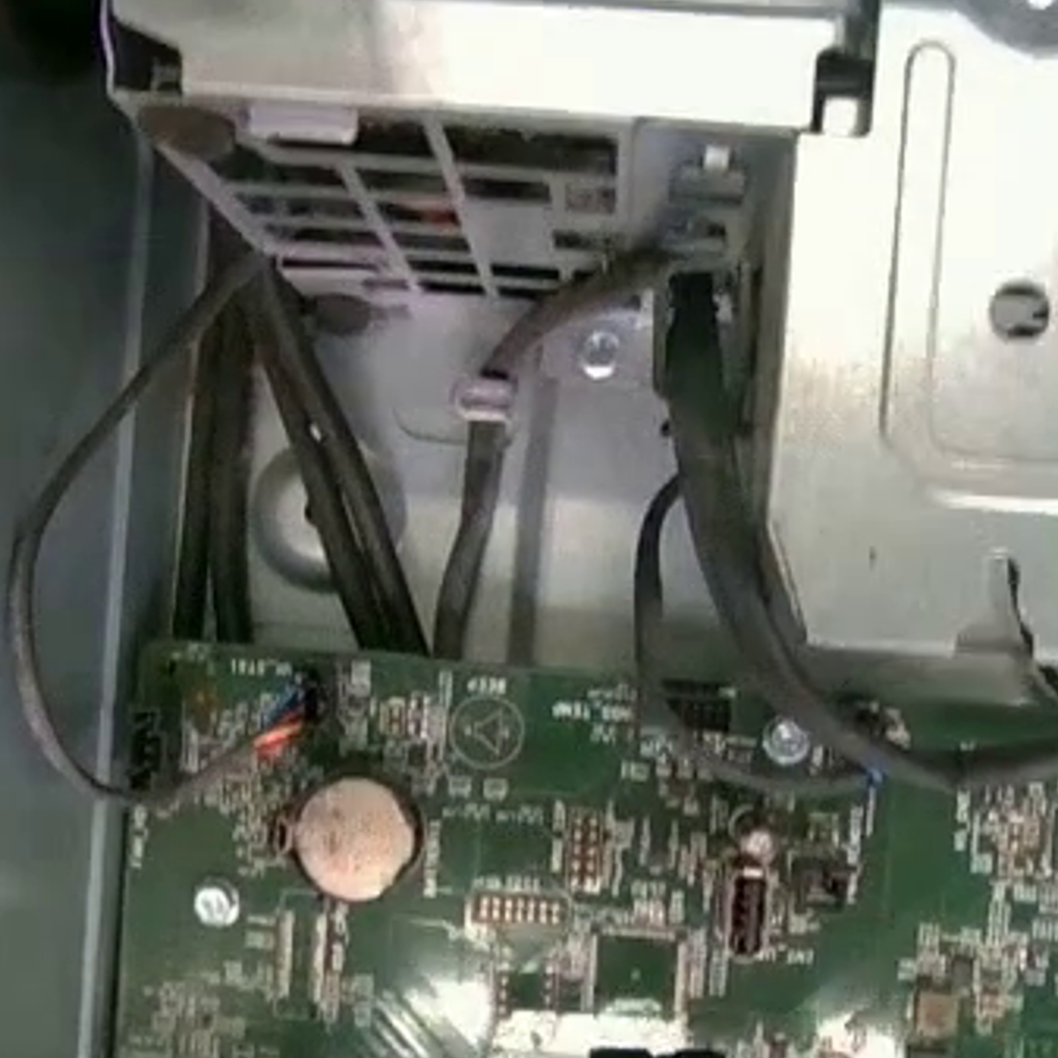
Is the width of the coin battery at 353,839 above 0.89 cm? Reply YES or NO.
YES
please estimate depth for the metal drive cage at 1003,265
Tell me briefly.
About 12.7 cm.
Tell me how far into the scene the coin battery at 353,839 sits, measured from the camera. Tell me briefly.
Roughly 20.5 cm from the viewpoint.
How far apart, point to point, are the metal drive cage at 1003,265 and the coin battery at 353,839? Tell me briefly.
Looks like 13.3 cm.
